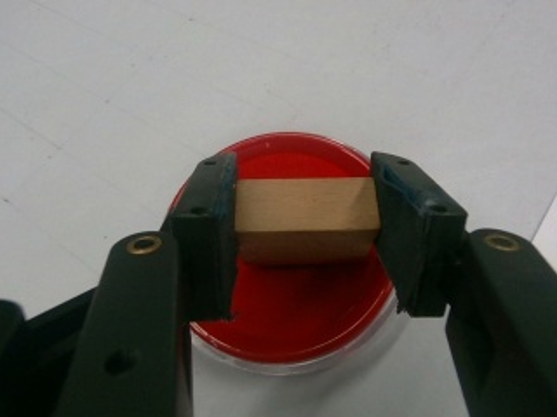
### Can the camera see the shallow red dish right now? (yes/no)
yes

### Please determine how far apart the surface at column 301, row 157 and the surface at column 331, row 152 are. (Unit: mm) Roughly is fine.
10 millimetres

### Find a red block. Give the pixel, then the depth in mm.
no red block visible

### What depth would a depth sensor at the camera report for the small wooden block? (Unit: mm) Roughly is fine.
84 millimetres

